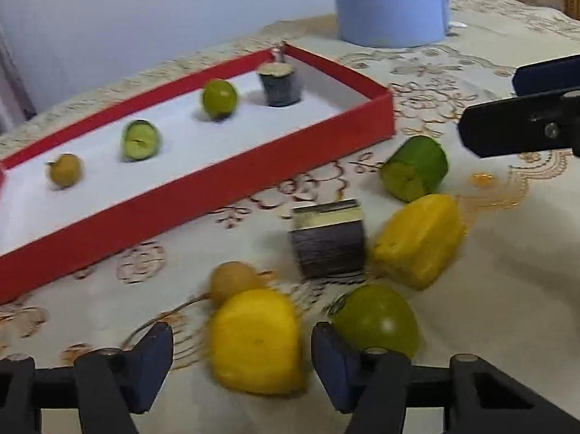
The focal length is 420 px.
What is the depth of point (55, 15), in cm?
103.2
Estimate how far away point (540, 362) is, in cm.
13.4
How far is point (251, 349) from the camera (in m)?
0.156
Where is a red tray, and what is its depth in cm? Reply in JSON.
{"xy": [284, 142], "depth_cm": 25.0}
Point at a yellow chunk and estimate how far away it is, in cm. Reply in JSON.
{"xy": [253, 332], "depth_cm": 15.7}
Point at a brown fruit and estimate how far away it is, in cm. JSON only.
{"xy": [232, 277], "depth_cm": 18.9}
